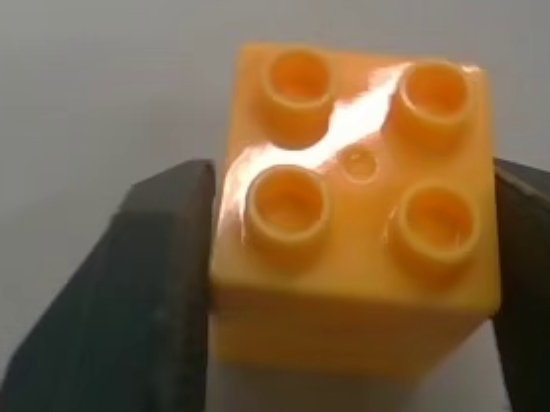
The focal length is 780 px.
How far should the jaws open to grab the orange cube at <359, 216>?
[A] 0.031 m [B] 0.057 m
[A] 0.031 m
From this vantage point, how far off is the orange cube at <359, 216>?
[A] 0.086 m [B] 0.155 m [C] 0.048 m [D] 0.278 m
[A] 0.086 m
